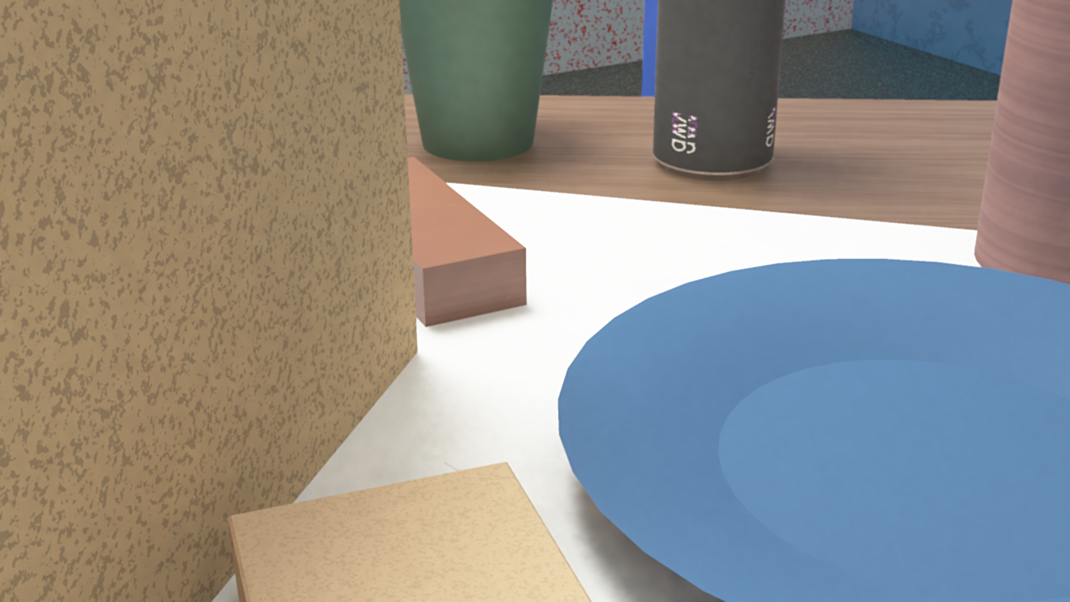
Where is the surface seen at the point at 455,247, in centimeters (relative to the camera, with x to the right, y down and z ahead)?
(-2.7, -1.8, 42.4)

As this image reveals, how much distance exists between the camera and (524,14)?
0.541 meters

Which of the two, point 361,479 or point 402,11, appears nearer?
point 361,479

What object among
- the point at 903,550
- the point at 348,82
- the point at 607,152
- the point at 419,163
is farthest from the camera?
the point at 607,152

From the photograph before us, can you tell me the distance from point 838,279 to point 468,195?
0.573 ft

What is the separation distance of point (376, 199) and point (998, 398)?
0.187 metres

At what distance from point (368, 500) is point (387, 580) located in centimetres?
3.0

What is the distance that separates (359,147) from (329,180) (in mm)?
19

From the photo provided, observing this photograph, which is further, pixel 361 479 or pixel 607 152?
pixel 607 152

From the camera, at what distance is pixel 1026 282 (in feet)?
1.320

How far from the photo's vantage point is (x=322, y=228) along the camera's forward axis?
324 mm

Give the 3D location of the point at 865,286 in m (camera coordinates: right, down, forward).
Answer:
(0.106, -0.005, 0.408)

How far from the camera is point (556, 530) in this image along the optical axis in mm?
316

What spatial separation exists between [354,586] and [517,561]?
0.113 feet

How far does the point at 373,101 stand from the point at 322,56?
0.034 meters

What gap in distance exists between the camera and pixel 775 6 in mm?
518

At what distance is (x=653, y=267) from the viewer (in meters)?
0.460

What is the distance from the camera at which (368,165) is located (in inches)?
13.67

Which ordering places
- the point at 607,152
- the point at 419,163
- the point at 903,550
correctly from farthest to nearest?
the point at 607,152 > the point at 419,163 > the point at 903,550

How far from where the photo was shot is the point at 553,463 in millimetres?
343

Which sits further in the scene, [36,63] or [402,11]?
[402,11]

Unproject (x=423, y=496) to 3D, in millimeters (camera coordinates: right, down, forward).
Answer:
(-25, 45, 290)

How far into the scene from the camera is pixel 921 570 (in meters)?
0.294
